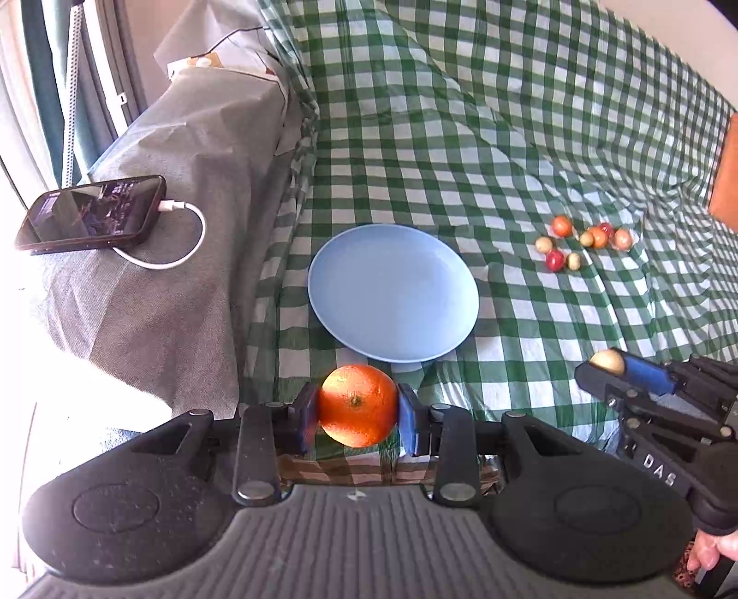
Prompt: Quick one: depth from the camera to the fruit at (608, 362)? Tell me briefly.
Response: Maybe 6.6 in.

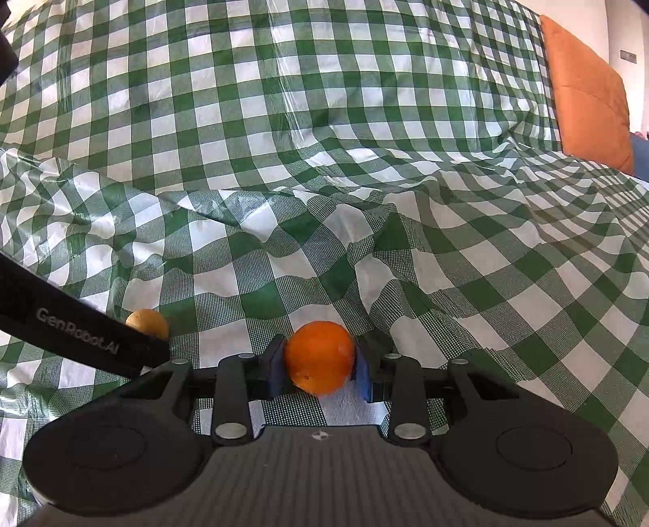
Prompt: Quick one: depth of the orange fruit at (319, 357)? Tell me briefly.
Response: Maybe 4.6 in.

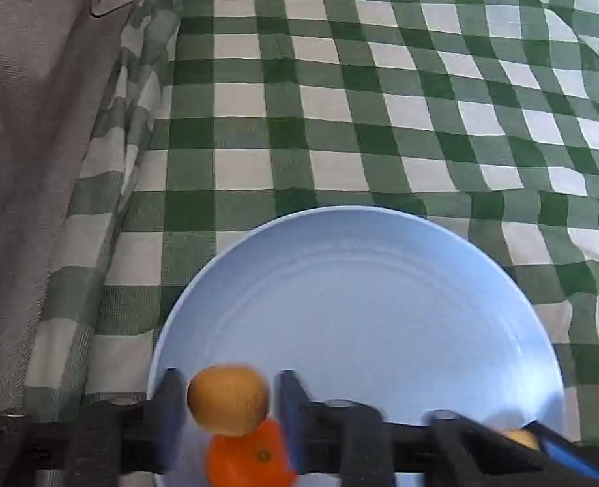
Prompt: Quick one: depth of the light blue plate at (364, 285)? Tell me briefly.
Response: Maybe 9.4 in.

